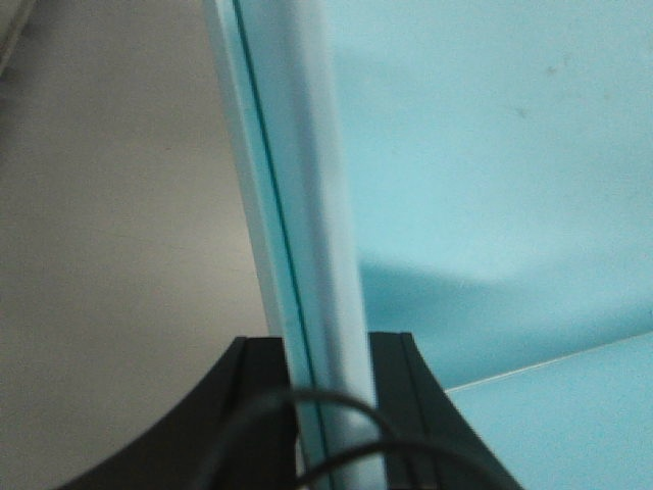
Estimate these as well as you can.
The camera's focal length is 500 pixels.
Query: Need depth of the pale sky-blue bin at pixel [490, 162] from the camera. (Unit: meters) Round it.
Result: 0.17 meters, roughly.
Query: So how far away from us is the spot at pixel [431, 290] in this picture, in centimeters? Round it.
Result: Roughly 18 centimeters.
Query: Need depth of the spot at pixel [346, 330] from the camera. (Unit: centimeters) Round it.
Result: The depth is 7 centimeters.
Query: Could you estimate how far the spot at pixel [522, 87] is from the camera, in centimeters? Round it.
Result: Maybe 17 centimeters.
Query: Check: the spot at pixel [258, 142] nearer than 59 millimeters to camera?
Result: No.
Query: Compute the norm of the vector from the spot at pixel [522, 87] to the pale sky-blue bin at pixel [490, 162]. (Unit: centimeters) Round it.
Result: 3 centimeters
